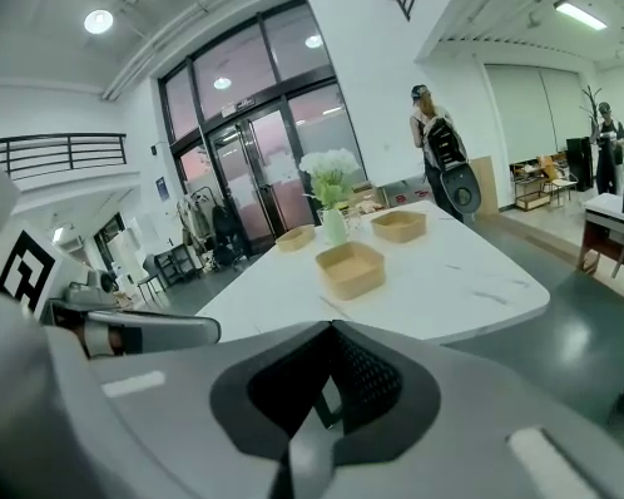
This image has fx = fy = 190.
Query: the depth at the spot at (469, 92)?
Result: It's 1.693 m away.
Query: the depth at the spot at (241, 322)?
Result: It's 0.378 m away.
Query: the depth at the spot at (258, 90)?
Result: It's 2.613 m away.
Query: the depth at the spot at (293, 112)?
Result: It's 2.700 m away.
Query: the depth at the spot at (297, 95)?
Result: It's 2.579 m away.
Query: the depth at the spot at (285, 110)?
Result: It's 2.665 m away.
